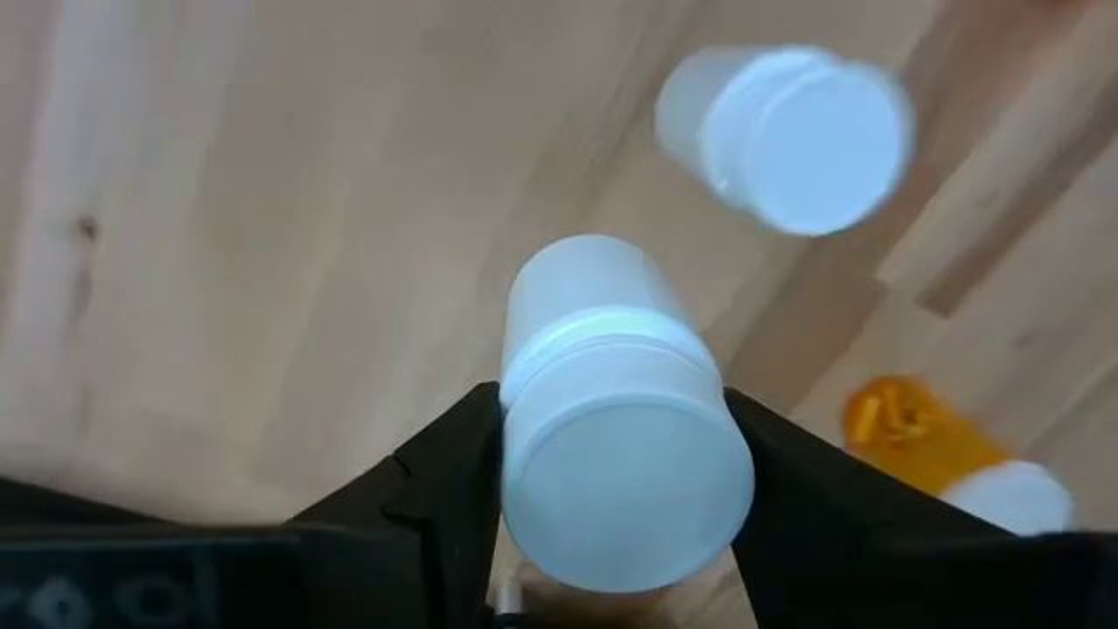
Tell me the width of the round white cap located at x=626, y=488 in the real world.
3.3 centimetres.
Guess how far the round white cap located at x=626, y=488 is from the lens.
7.6 centimetres.
